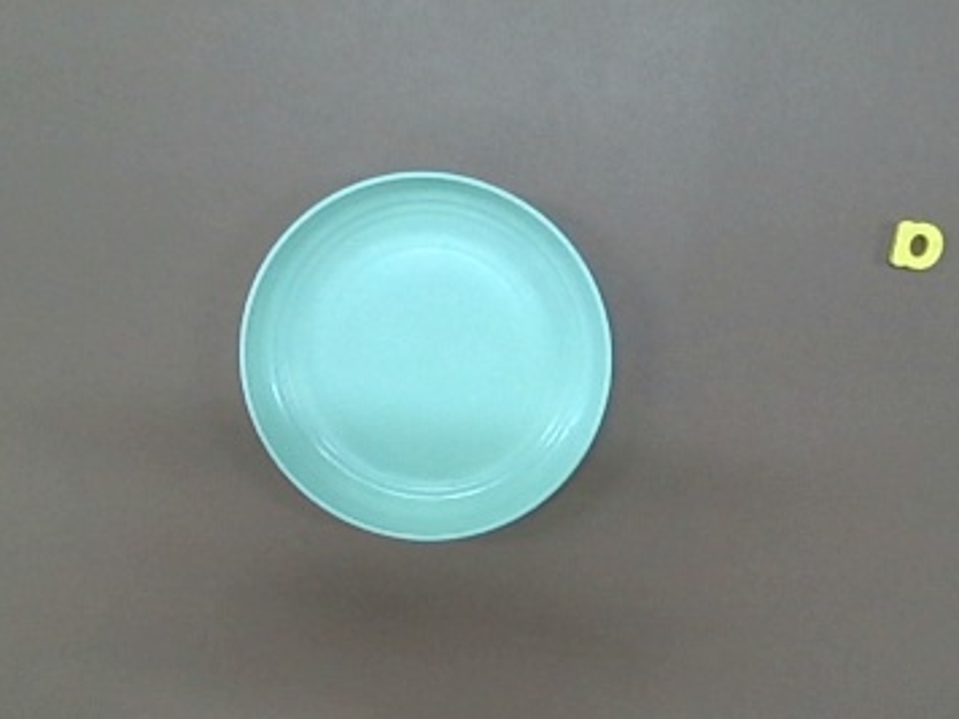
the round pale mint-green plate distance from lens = 22.3 inches
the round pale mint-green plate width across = 7.8 inches
